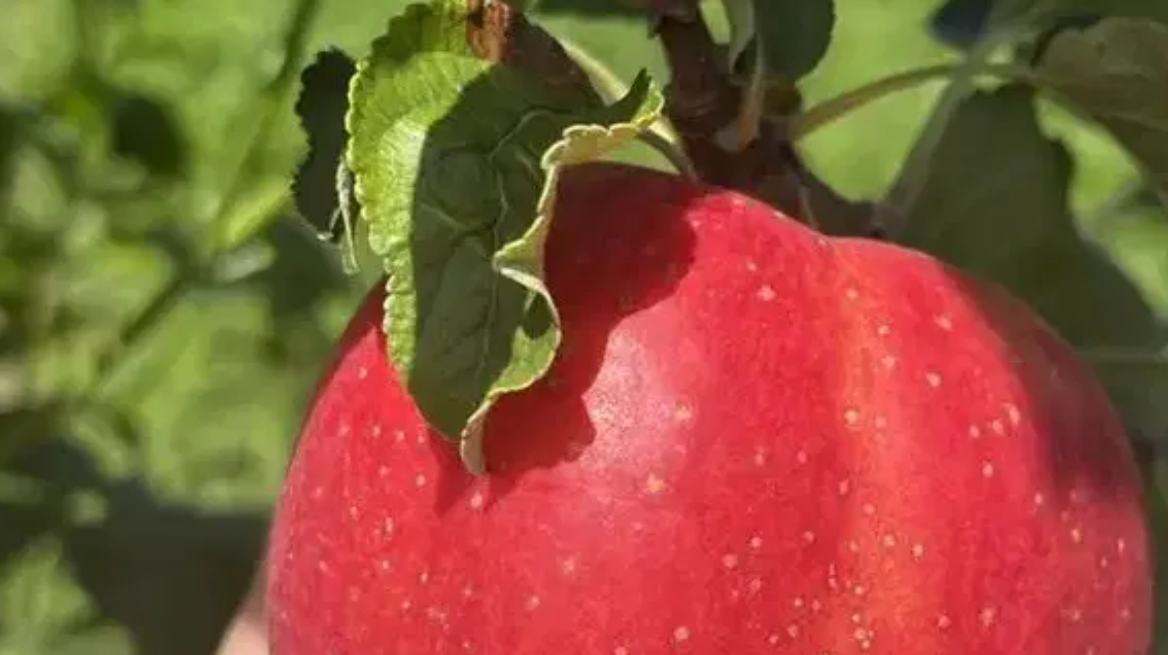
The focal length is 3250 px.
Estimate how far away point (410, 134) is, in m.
0.253
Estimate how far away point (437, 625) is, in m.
0.272
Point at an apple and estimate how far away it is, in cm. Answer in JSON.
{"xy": [713, 641], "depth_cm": 26.9}
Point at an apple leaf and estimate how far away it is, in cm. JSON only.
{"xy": [470, 198], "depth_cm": 25.7}
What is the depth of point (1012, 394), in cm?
27.9
